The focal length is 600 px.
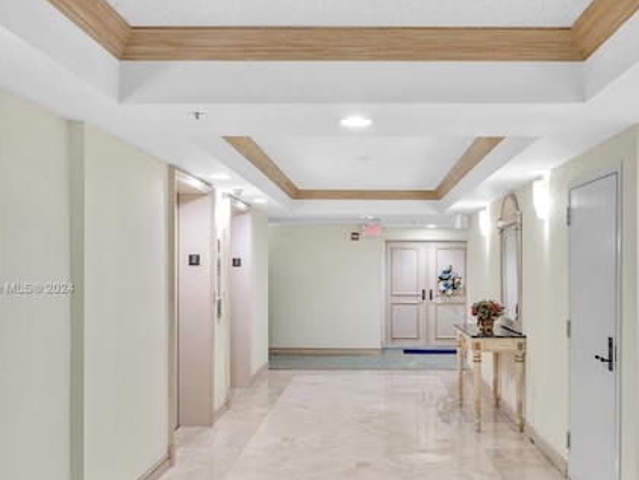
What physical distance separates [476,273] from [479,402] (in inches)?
114

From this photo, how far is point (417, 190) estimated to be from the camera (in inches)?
319

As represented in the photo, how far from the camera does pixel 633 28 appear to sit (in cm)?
223

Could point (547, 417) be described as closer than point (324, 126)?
No

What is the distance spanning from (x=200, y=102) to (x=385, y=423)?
4052mm

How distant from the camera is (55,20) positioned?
7.83 ft

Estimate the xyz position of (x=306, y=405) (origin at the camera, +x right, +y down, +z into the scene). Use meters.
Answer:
(-0.14, 1.90, 6.76)

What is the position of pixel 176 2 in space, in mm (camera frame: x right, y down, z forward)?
(-583, -975, 2615)

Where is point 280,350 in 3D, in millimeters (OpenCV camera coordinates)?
(-706, 2063, 11079)

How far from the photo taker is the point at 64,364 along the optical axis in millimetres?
3251

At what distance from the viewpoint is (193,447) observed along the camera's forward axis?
17.0 feet

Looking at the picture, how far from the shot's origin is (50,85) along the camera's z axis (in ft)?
8.95

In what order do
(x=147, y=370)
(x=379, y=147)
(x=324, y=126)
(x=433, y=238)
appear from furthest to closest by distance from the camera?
1. (x=433, y=238)
2. (x=379, y=147)
3. (x=147, y=370)
4. (x=324, y=126)

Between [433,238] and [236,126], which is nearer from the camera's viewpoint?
[236,126]

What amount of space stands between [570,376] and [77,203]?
3.45 meters

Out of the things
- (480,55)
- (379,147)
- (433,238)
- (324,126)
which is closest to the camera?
(480,55)

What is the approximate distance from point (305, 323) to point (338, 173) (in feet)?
15.9

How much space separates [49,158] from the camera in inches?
125

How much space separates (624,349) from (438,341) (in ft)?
28.1

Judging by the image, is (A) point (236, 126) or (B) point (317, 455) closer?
(A) point (236, 126)

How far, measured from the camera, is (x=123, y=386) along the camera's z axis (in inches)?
152

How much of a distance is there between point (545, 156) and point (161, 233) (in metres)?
2.88

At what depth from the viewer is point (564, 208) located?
14.7 feet
